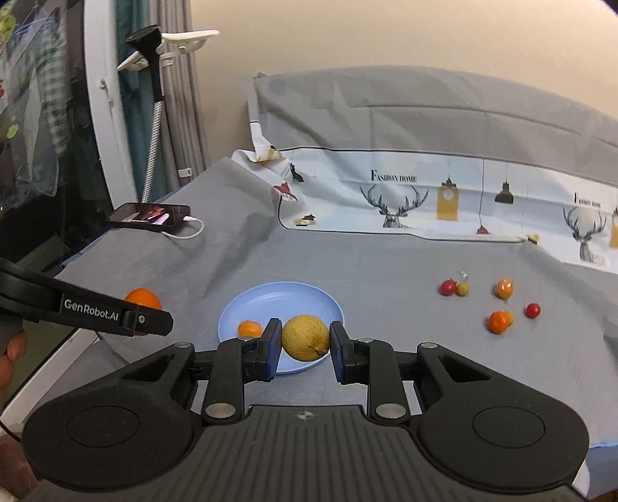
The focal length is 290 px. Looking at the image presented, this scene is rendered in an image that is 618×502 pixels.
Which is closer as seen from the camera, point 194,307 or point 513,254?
point 194,307

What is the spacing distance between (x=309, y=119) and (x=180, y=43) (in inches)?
19.13

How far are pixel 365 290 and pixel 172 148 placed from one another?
87.8 centimetres

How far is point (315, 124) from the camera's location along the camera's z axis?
2.463 ft

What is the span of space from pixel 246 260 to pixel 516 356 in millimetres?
557

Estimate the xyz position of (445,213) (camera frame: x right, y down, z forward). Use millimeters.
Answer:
(384, -126, 730)

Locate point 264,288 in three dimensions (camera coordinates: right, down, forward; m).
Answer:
(-0.076, 0.052, 0.514)

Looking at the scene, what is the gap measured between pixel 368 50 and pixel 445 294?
77.9 centimetres

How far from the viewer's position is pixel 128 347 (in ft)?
1.066

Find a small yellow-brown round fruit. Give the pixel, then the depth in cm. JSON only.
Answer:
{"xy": [305, 337], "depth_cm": 13.1}

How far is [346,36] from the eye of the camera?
73.6 cm

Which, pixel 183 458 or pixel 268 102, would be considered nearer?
pixel 183 458

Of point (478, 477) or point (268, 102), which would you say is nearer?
point (478, 477)

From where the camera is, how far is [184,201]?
526 millimetres

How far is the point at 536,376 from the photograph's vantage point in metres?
0.318

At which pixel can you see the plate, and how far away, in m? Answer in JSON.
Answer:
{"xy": [278, 297], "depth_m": 0.515}

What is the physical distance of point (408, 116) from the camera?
0.667 meters

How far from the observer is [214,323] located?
1.514 ft

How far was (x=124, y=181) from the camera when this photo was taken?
3.354 feet
